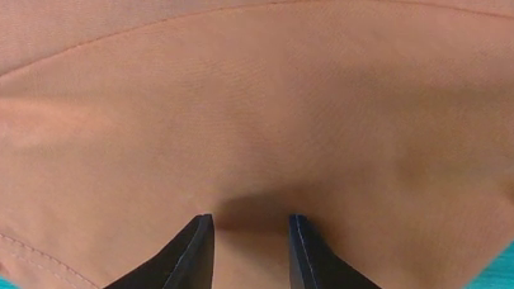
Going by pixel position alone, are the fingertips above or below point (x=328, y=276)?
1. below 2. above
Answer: 2. above
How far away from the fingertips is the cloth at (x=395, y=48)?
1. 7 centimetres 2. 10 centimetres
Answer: 1. 7 centimetres
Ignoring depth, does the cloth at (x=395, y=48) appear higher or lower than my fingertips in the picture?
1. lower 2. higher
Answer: 2. higher
